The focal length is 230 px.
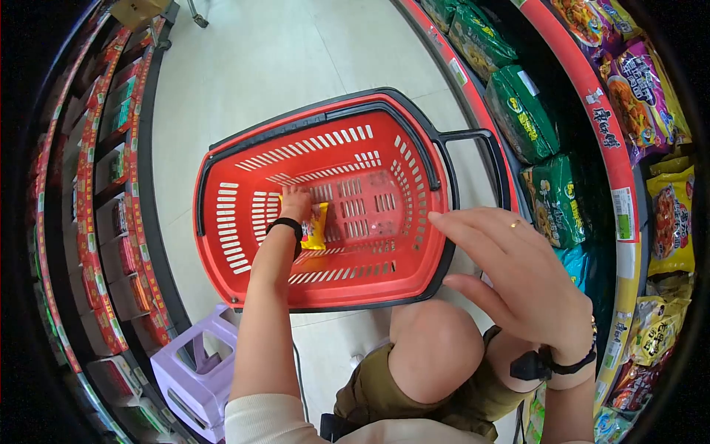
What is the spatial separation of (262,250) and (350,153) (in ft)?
0.93

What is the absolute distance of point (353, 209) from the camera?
651mm

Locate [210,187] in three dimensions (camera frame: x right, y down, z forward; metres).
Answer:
(-0.320, -0.073, 0.398)

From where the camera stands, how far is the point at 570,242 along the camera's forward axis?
324 mm

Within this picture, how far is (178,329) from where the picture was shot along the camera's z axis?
2.208ft

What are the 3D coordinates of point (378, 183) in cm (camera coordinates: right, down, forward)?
(4.3, -10.9, 63.6)

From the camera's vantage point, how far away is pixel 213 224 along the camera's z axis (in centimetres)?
41.6

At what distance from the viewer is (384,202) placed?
636 millimetres

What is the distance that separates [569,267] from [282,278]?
0.56 metres

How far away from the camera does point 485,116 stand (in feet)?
1.49

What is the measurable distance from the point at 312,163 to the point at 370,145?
13.6 cm

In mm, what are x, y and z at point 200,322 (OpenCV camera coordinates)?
(-588, 363, 610)

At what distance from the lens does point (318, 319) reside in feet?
2.33

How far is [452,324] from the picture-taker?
23.5 cm

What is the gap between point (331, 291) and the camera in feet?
1.19

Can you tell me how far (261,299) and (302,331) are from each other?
0.53 meters
